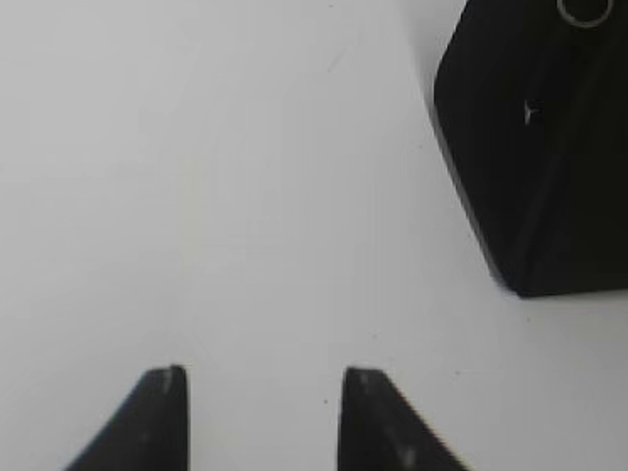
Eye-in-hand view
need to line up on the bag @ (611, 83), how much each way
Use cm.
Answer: Jog 13.1 centimeters to the right and 0.8 centimeters up.
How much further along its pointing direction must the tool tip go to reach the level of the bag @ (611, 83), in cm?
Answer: Still 20.9 centimeters.
